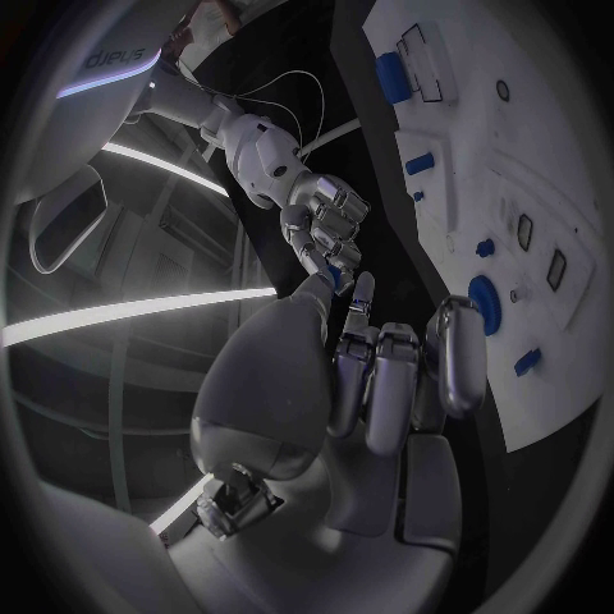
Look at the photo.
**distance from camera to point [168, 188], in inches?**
about 77.5 inches

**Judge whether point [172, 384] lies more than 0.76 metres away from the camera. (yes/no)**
yes

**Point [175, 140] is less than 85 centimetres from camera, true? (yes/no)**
no

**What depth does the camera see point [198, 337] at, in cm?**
about 246.4 centimetres

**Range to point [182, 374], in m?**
about 1.867 metres

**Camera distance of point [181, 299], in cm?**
about 134.8 centimetres

